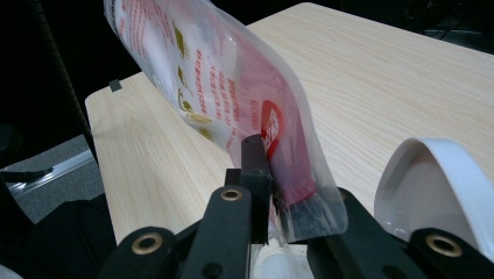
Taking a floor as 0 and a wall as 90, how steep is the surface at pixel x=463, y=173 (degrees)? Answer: 4
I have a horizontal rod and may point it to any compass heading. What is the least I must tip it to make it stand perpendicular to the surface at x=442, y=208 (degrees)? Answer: 4
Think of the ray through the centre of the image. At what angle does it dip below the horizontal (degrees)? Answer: 46
